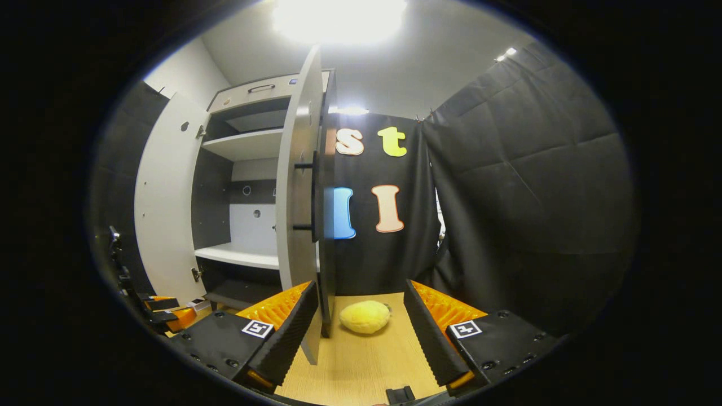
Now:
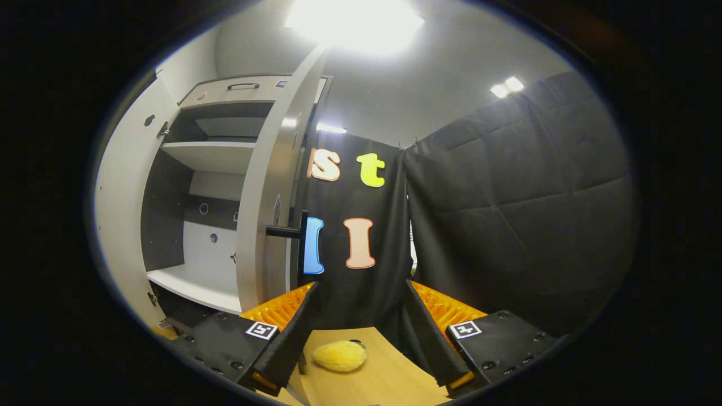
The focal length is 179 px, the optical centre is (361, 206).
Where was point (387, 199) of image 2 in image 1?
[411, 166]
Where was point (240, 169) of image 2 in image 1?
[272, 153]
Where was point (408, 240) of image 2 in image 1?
[434, 202]
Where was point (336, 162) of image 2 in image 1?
[359, 138]
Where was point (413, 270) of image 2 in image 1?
[441, 231]
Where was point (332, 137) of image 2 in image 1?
[352, 117]
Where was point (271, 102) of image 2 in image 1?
[288, 97]
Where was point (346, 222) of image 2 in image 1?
[374, 189]
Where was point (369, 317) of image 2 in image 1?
[403, 276]
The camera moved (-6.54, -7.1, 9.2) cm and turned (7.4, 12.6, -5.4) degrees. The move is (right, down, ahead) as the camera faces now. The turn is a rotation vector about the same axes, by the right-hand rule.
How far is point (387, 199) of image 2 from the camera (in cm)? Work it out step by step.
Same point in image 1: (411, 166)
Lens distortion: too large to triangulate
Depth by eye ≈ 105.2 cm
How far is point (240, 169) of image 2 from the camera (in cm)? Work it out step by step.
Same point in image 1: (272, 153)
Lens distortion: too large to triangulate
Depth by eye ≈ 55.5 cm
